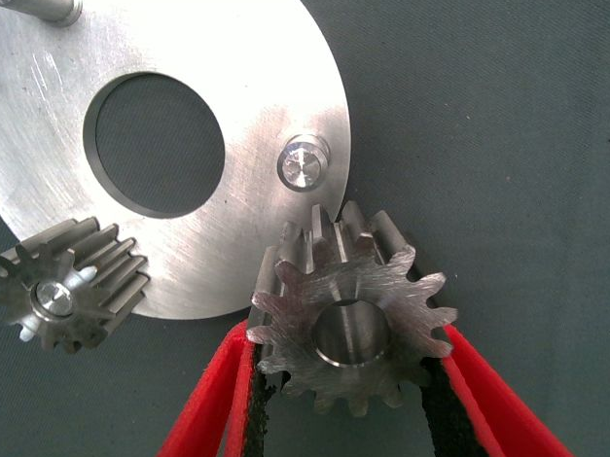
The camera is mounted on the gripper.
- What is the direct line distance between the point at (x=364, y=343) and the silver disc at pixel (x=234, y=83)?
(a) 4 inches
(b) 10 inches
(c) 6 inches
- a
- Estimate depth: the point at (x=128, y=193).
(a) 2 inches
(b) 3 inches
(c) 6 inches
- c
- How far does the camera sit from the point at (x=294, y=369)?
(a) 6 inches
(b) 3 inches
(c) 29 inches
(d) 14 inches
- b
- How far is the point at (x=574, y=193) from me, looking through this camera?
(a) 3 inches
(b) 5 inches
(c) 10 inches
(d) 2 inches
- b
- From where the camera sits, does the point at (x=184, y=387) lie nearer than the silver disc at pixel (x=234, y=83)?
(a) No
(b) Yes
- a
- Please identify which of the point at (x=364, y=343) and the point at (x=428, y=86) is nearest the camera.
(a) the point at (x=364, y=343)
(b) the point at (x=428, y=86)
- a
- What's the distance to the bare pin at pixel (x=303, y=162) from the camera position?
(a) 10 inches
(b) 5 inches
- b
- Say how far the point at (x=428, y=86) is from the bare pin at pixel (x=303, y=162).
(a) 1 inch
(b) 2 inches
(c) 3 inches
- b
